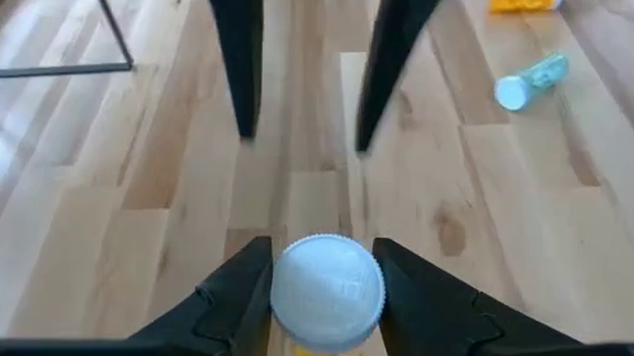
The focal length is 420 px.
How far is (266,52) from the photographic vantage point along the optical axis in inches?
16.20

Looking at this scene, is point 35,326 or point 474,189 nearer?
point 35,326

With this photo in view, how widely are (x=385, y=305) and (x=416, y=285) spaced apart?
0.055ft

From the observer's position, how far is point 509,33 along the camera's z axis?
16.30 inches

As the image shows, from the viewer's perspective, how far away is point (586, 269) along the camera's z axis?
26.5 cm

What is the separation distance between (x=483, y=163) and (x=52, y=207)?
0.325 meters

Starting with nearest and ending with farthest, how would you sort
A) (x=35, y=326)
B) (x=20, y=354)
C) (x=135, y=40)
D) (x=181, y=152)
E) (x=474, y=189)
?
(x=20, y=354) → (x=35, y=326) → (x=474, y=189) → (x=181, y=152) → (x=135, y=40)

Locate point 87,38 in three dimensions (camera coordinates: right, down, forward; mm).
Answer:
(-248, -151, 440)

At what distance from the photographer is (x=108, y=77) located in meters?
0.397

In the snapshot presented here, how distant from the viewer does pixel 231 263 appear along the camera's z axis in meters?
0.086

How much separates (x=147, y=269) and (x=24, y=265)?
0.293 ft

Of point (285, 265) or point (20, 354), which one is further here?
point (285, 265)

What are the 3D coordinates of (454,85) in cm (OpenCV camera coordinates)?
(11.7, -8.0, 37.2)

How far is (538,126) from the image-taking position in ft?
1.114

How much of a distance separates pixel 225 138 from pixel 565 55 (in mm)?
312

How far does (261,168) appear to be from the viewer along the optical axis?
323 millimetres

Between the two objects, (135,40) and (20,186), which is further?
(135,40)

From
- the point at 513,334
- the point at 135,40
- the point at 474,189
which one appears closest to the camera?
the point at 513,334

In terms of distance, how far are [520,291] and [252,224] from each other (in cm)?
17.4

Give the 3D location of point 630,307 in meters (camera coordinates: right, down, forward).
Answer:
(0.181, 0.075, 0.251)

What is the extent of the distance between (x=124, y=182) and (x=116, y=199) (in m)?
0.016

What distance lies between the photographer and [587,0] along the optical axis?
44.1 cm

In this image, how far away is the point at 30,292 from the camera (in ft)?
0.863
